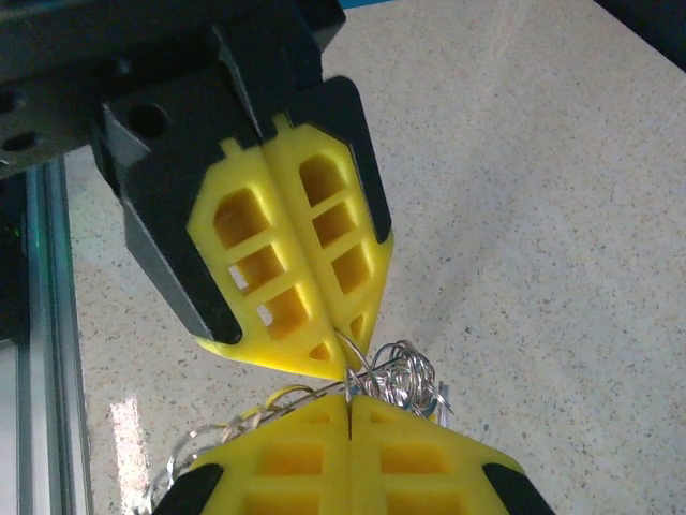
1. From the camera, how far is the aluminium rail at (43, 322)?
0.319 m.
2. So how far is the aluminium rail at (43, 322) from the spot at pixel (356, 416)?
0.335 m.
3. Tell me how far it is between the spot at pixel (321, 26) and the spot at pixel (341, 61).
0.422 m.
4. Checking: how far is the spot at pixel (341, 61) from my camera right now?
0.497 m.
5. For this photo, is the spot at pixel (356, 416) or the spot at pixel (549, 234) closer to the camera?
The spot at pixel (356, 416).
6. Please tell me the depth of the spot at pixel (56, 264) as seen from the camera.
0.350 m.
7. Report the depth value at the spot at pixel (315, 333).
0.095 m.
